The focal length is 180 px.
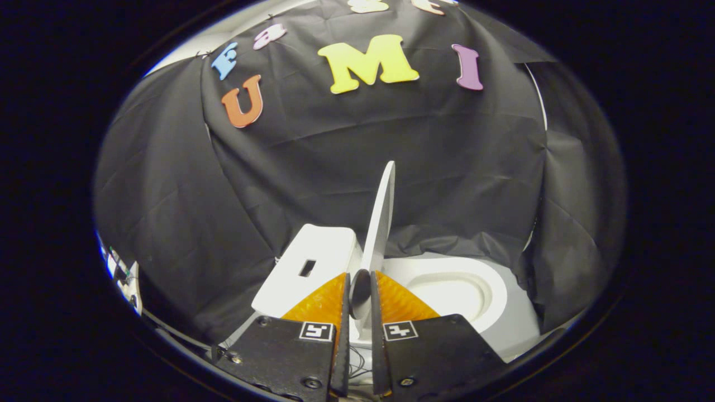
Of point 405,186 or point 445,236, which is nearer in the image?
point 405,186

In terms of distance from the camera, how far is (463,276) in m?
0.49

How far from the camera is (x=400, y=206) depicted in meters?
1.06

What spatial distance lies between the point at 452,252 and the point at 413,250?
1.004 feet

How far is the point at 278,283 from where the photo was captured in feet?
1.22

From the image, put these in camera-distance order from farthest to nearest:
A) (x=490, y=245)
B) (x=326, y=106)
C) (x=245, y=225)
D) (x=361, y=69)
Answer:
(x=245, y=225) > (x=490, y=245) > (x=326, y=106) > (x=361, y=69)

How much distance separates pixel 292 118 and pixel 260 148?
33.2 cm

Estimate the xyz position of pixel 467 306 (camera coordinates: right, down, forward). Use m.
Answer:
(0.373, 0.421, 0.452)

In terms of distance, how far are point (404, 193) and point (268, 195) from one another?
899 mm

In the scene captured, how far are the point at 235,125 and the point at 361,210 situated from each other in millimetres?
1040

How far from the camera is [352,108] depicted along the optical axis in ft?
2.36

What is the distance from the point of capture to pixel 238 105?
2.329 ft

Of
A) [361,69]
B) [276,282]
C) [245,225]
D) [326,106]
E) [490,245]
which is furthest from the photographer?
[245,225]

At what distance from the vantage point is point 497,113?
1.830 feet

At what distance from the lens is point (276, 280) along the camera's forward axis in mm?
382

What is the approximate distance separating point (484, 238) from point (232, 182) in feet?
5.79

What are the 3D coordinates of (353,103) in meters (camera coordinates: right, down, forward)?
(-0.042, -0.524, 0.698)

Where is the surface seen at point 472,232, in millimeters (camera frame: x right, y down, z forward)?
(748, 227, 1042)

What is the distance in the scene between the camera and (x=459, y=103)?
1.974ft

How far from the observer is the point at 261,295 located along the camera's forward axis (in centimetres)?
32.8

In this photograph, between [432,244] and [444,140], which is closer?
[444,140]

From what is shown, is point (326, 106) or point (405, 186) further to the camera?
point (405, 186)

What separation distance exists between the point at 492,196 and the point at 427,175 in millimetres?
435
